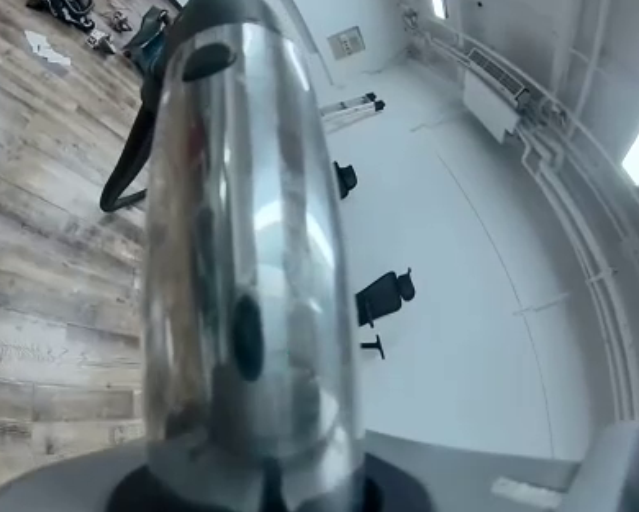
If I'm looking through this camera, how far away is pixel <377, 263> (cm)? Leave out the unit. 276.1
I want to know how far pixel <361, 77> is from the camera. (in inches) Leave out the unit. 165.2
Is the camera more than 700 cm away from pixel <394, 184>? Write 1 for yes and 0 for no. 0
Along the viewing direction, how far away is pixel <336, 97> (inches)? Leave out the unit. 164.0
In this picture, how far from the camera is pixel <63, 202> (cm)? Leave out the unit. 57.8
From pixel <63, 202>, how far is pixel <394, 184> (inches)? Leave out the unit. 124.7
